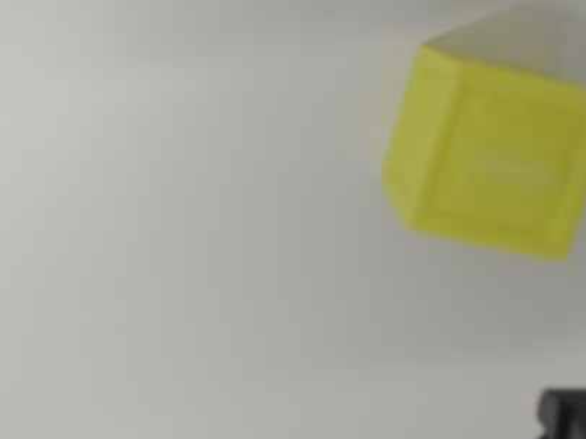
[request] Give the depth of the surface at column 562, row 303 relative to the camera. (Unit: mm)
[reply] Maybe 308 mm.
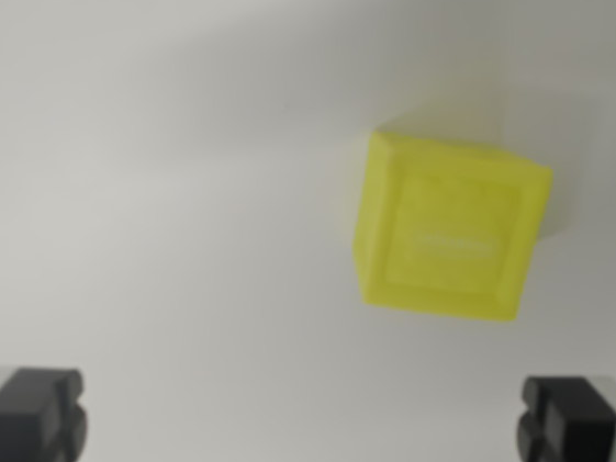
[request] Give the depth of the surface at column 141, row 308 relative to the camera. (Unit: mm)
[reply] Maybe 248 mm.
